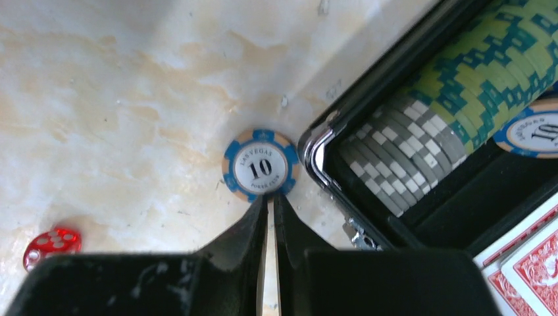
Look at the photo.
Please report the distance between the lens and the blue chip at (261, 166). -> 5.8 inches
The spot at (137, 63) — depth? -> 5.3 inches
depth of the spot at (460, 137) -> 4.0 inches
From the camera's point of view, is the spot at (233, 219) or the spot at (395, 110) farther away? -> The spot at (233, 219)
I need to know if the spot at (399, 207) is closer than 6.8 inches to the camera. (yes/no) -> Yes
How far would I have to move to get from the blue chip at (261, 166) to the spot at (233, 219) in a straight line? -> 1.4 inches
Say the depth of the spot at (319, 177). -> 4.6 inches
